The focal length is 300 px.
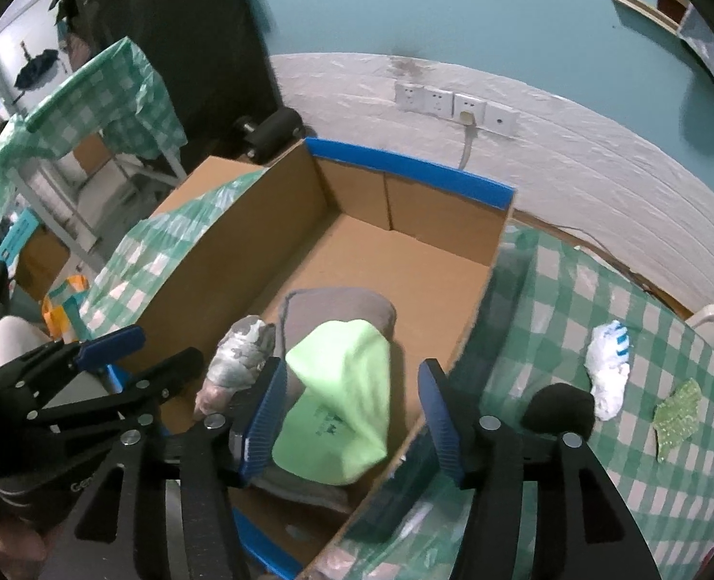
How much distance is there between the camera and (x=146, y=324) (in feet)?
0.69

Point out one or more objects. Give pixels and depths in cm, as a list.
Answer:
- grey cloth [334,306]: 28.5 cm
- green cloth [344,402]: 19.9 cm
- green checked tablecloth [555,306]: 25.9 cm

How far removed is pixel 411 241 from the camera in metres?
0.33

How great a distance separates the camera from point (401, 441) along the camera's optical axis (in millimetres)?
229

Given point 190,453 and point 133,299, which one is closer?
point 190,453

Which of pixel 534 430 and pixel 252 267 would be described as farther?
pixel 252 267

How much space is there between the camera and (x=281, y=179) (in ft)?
0.95

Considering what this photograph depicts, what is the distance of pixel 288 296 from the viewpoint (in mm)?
297

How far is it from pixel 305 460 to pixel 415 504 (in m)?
0.10

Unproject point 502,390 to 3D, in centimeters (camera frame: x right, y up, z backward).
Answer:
(12.6, -8.7, -22.6)

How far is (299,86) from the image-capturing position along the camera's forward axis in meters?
0.85

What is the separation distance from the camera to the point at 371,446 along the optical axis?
0.19 metres

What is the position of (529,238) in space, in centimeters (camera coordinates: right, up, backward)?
(20.0, 5.9, -30.0)

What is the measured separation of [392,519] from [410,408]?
0.10 meters

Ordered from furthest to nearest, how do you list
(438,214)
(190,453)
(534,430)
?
(438,214), (534,430), (190,453)

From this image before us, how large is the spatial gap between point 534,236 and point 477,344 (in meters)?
0.15

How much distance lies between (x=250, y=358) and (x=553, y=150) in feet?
2.52

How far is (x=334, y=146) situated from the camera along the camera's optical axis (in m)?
0.28
